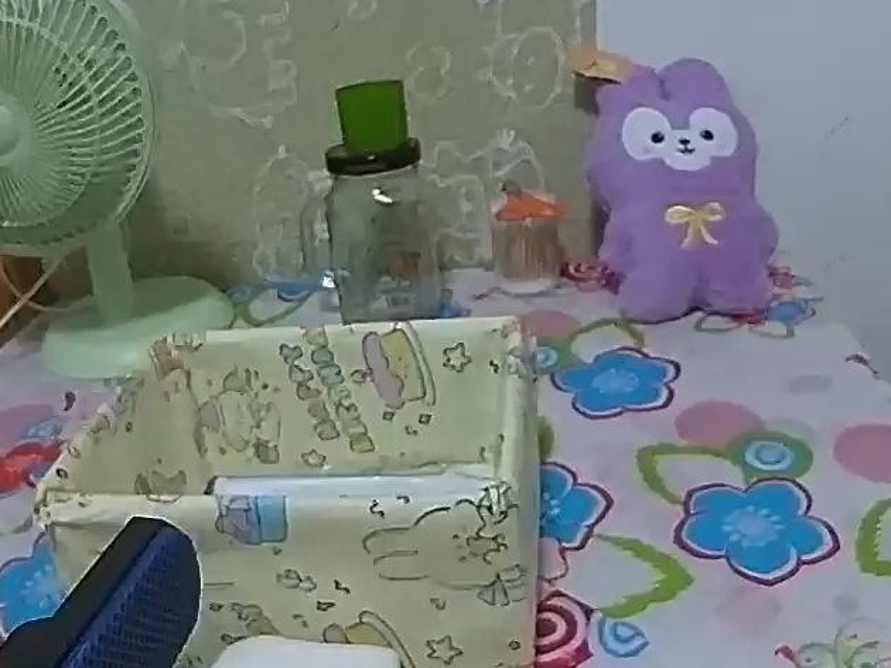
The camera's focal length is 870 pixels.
depth reading for the purple plush bunny - 65.9 centimeters
the purple plush bunny physical width - 11.9 centimeters
greater camera distance (the green desk fan, the pale yellow fabric box) - the green desk fan
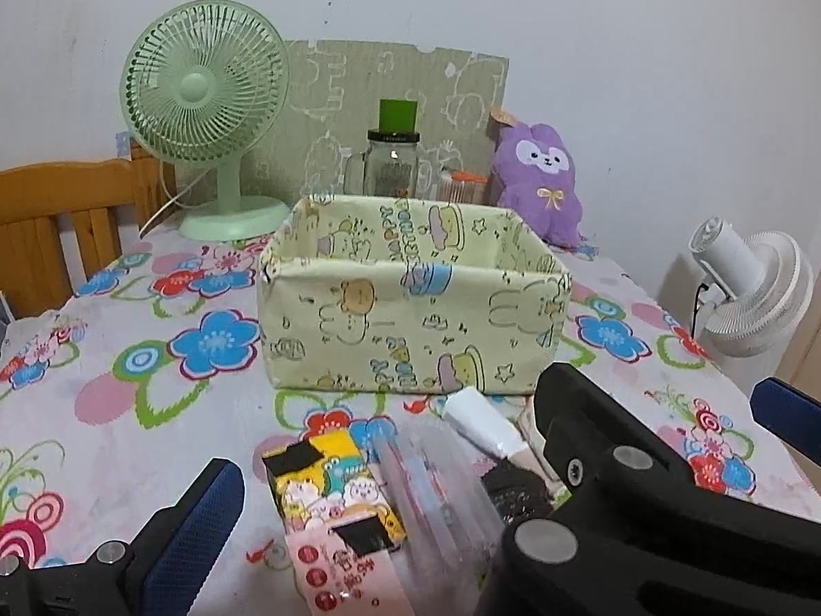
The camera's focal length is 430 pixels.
depth reading for the yellow cartoon-print fabric basket - 24.8 centimeters
the yellow cartoon-print fabric basket physical width - 19.0 centimeters
greater camera distance (the green fan, the purple plush bunny) - the purple plush bunny
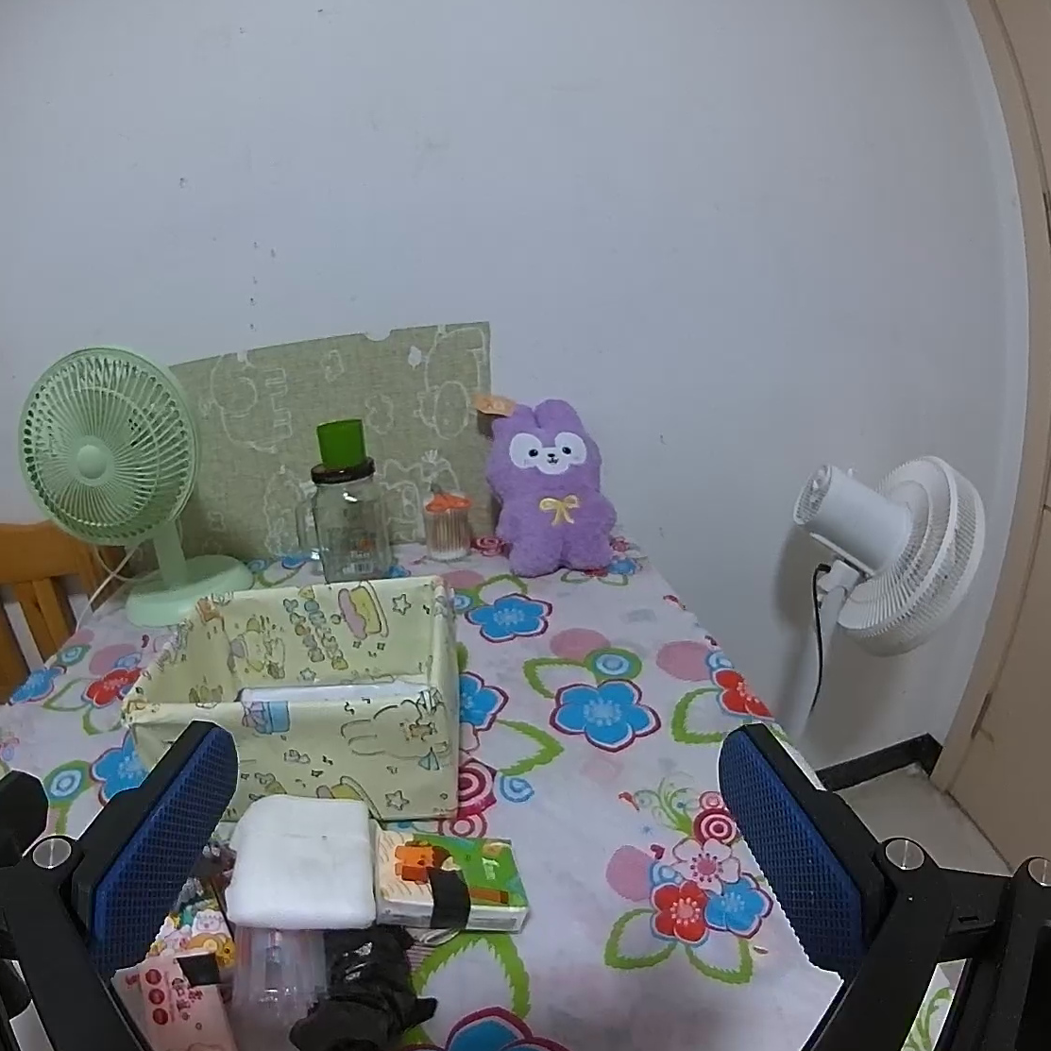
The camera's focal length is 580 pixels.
depth reading for the yellow cartoon-print fabric box - 30.6 centimeters
greater camera distance (the white floor fan, the pink printed packet) - the white floor fan
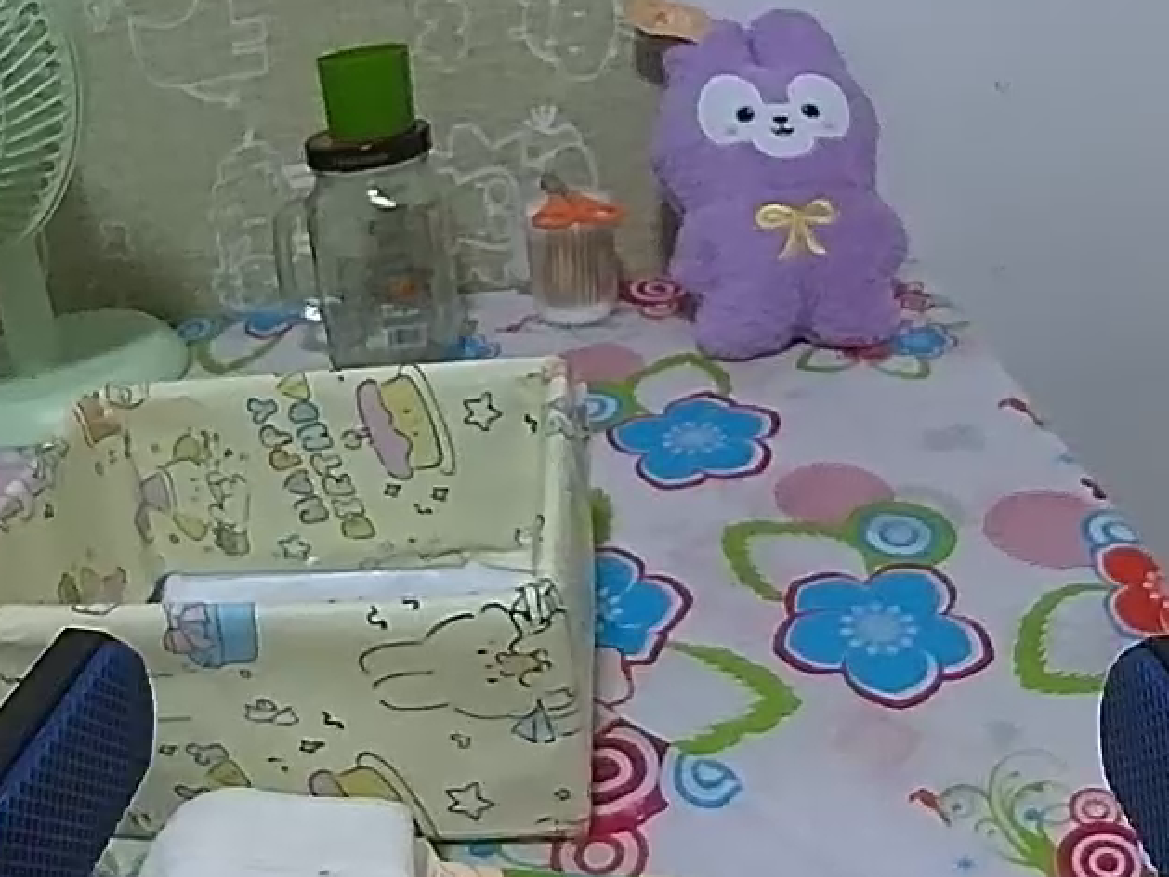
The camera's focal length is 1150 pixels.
depth reading for the purple plush bunny - 63.1 centimeters
